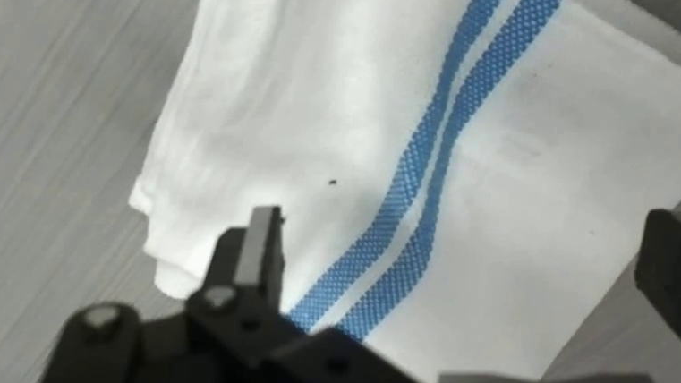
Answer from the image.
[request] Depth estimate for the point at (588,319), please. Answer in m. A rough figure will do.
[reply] 0.26 m
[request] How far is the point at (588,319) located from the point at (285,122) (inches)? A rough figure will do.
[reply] 6 in
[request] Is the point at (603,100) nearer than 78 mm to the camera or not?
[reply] no
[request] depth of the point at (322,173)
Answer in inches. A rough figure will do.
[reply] 8 in
